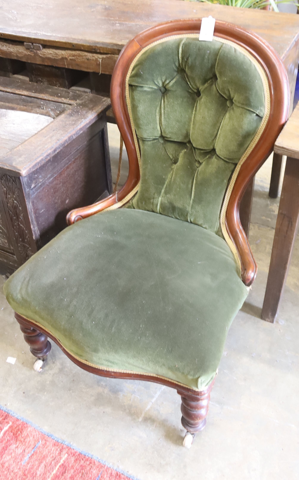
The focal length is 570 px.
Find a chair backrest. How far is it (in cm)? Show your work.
Position in the image: (197, 122)
Endpoints: (193, 22), (247, 283)
Apparent size = sqrt((247 - 193)^2 + (283 - 22)^2) = 267 px
Actual size: about 68.6 cm
Distance from the camera = focal length * actual size / apparent size = 570 * 68.6 / 267 = 146.4 cm
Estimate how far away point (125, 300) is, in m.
1.321
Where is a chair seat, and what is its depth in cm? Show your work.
Position in the image: (135, 295)
Endpoints: (14, 273), (235, 312)
Apparent size = sqrt((235 - 14)^2 + (312 - 273)^2) = 224 px
Actual size: about 53.0 cm
Distance from the camera = focal length * actual size / apparent size = 570 * 53.0 / 224 = 134.9 cm
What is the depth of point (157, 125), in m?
1.530
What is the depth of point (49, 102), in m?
1.711
